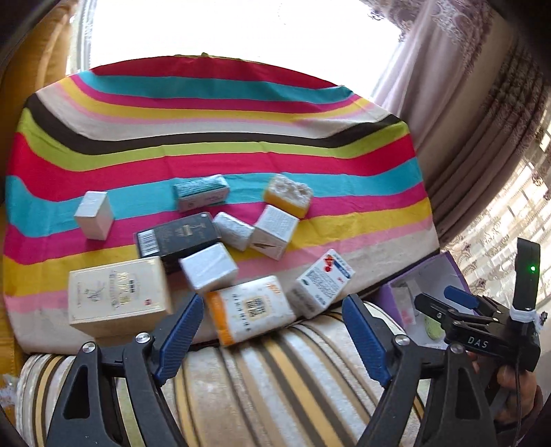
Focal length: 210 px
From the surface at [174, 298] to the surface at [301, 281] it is 12.9 cm.
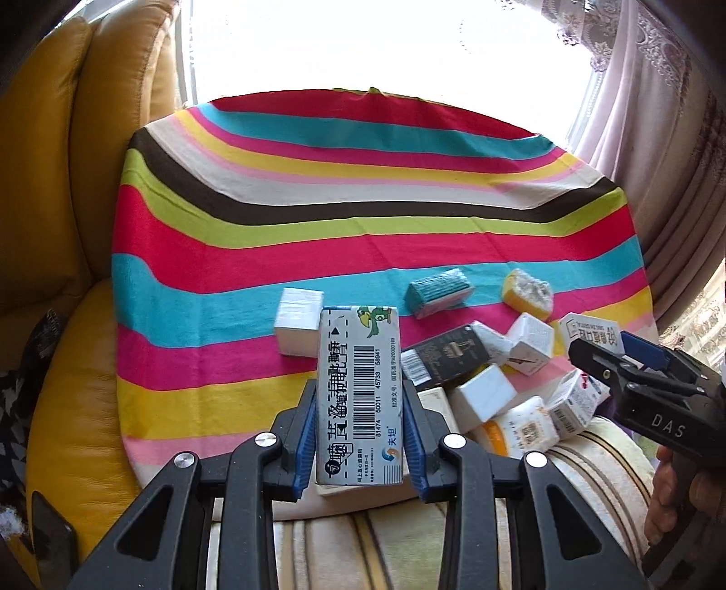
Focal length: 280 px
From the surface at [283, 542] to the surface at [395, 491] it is 9.2 cm.
